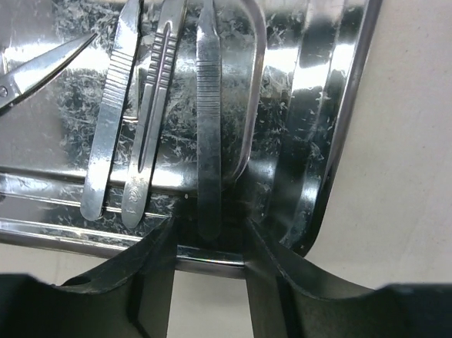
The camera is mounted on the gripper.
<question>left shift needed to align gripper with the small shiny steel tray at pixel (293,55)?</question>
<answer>nope</answer>
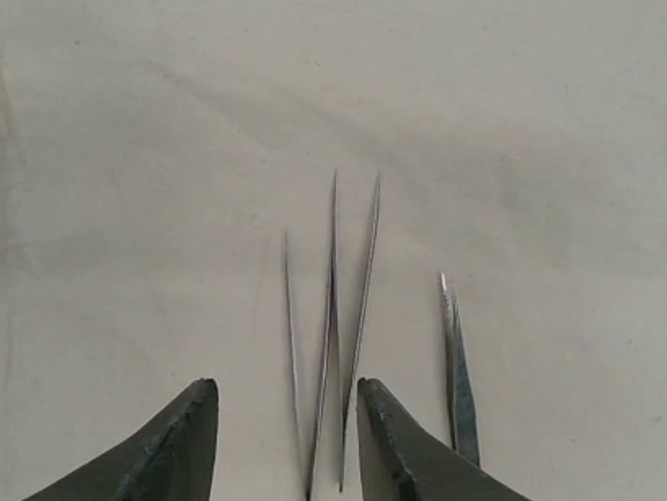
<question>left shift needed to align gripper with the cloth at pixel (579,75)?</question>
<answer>nope</answer>
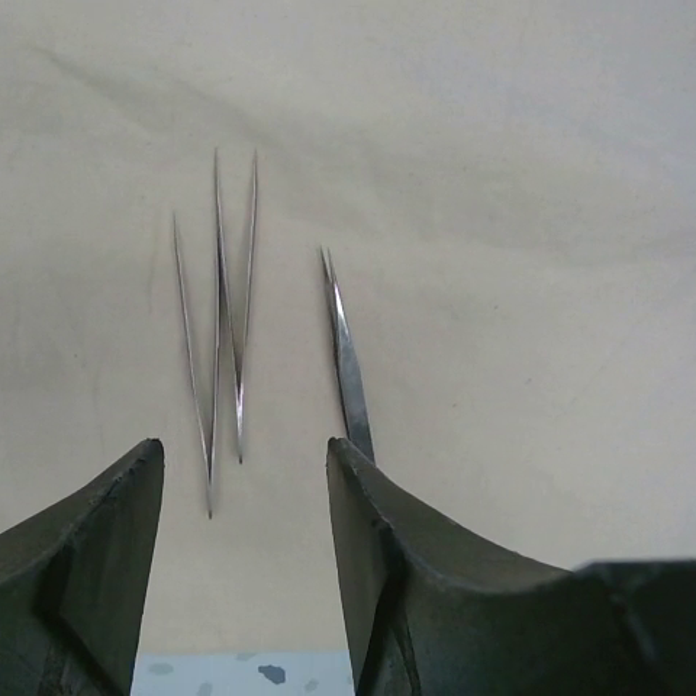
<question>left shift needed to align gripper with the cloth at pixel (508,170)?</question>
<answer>nope</answer>
